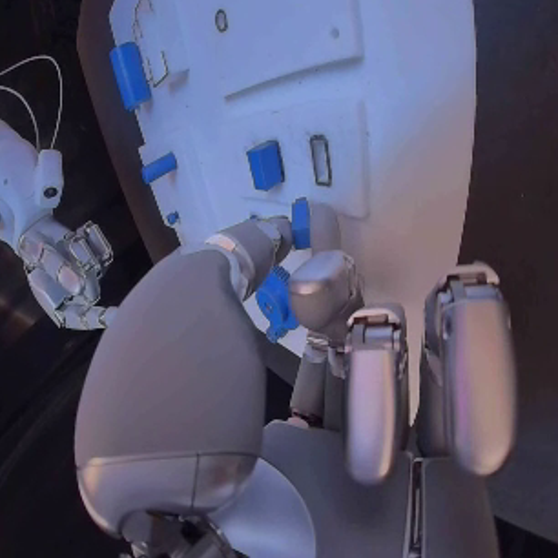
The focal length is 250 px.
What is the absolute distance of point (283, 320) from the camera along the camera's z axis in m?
0.228

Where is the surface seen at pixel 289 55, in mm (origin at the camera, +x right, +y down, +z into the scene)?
(5, -96, 113)

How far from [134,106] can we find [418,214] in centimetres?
29.9

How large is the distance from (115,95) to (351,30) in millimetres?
436

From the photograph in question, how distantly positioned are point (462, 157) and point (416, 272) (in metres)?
0.060

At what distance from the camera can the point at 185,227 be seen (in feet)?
1.033

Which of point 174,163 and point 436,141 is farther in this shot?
point 174,163

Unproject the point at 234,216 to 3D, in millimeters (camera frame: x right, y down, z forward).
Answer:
(-45, -50, 243)

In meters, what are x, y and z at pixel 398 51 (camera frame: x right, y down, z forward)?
(0.052, -0.081, 0.085)

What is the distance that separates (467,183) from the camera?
0.092m

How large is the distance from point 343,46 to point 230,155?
4.85 inches

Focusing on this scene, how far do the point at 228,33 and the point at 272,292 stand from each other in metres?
0.170

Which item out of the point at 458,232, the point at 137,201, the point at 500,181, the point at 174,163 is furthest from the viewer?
the point at 137,201

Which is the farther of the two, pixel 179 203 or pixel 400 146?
pixel 179 203

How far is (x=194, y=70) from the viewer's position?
17.6cm

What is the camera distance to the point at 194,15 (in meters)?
0.143

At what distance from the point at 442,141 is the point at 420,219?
36mm

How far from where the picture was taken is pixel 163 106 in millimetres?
236

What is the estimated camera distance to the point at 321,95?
0.397ft

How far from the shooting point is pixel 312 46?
0.102m

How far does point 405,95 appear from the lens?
0.305 ft

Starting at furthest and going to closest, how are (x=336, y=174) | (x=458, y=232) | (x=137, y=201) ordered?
(x=137, y=201), (x=336, y=174), (x=458, y=232)
